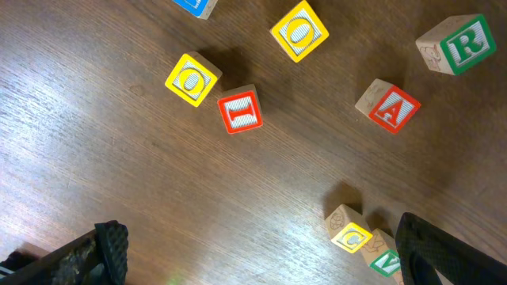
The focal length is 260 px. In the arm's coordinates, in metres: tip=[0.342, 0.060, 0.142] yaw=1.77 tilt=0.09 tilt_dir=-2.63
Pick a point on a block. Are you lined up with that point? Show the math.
Block: pixel (456, 43)
Spot straight below the gripper: (257, 129)
Gap right in the picture ~ 0.139 m
Gap up in the picture ~ 0.067 m
Picture right, in the arm's axes = (cos(yaw), sin(yaw)) = (cos(1.77), sin(1.77)) = (-0.198, 0.980)
Picture up, in the arm's axes = (-sin(yaw), cos(yaw)) = (-0.980, -0.198)
Move = gap right * picture right + gap up * picture up = 0.139 * (-0.198, 0.980) + 0.067 * (-0.980, -0.198) = (-0.093, 0.123) m
New position = tip + move = (0.342, 0.060) + (-0.093, 0.123) = (0.249, 0.183) m
Distance to move = sqrt((-0.093)**2 + 0.123**2) = 0.154 m
Lined up (within 0.02 m)? 0.154 >= 0.02, so no
